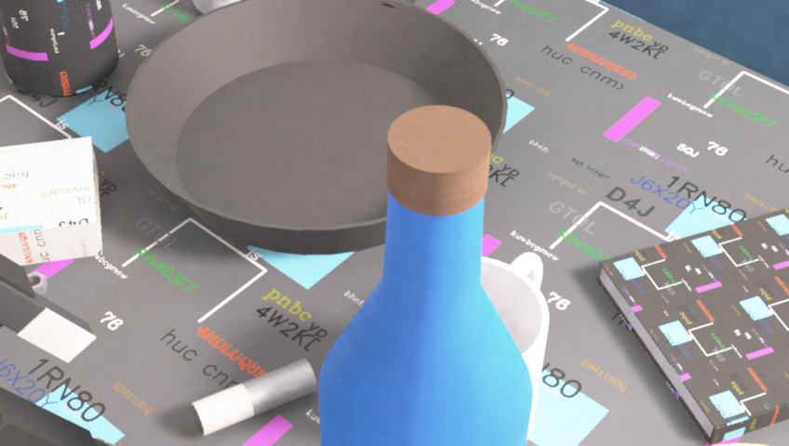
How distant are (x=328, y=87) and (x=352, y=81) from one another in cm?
1.8

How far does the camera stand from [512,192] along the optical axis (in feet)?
2.56

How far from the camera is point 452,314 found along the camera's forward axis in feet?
1.27

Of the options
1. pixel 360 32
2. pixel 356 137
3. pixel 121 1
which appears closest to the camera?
pixel 356 137

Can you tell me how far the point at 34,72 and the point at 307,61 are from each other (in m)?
0.18

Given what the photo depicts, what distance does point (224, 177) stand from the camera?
2.561 ft

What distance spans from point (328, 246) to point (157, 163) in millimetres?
122

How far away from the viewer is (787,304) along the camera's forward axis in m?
0.70

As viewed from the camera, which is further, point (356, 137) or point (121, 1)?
point (121, 1)

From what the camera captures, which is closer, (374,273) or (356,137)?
(374,273)

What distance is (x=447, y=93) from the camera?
833mm

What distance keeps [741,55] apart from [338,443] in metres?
0.67

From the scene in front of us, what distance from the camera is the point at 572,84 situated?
861 millimetres

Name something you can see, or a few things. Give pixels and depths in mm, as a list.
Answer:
- pan [300, 113]: 827 mm

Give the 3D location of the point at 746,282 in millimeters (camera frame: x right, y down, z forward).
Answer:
(202, 34, 707)

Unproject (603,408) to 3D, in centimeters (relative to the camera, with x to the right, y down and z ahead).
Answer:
(11.2, 10.0, 66.0)

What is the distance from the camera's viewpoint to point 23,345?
68.5 cm

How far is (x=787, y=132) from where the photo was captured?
2.715 feet
